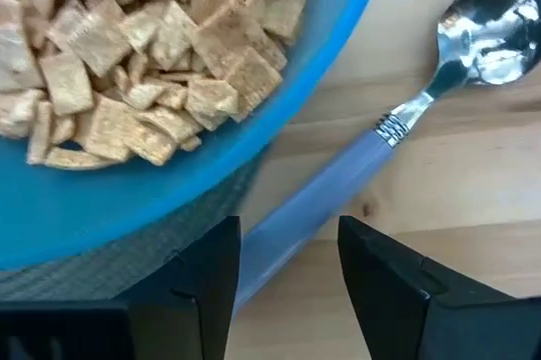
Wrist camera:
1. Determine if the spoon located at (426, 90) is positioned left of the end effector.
no
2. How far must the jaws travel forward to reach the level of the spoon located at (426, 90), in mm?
27
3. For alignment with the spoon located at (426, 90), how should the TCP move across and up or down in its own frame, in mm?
48 to the right, then 44 up
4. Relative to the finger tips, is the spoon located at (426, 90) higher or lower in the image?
higher
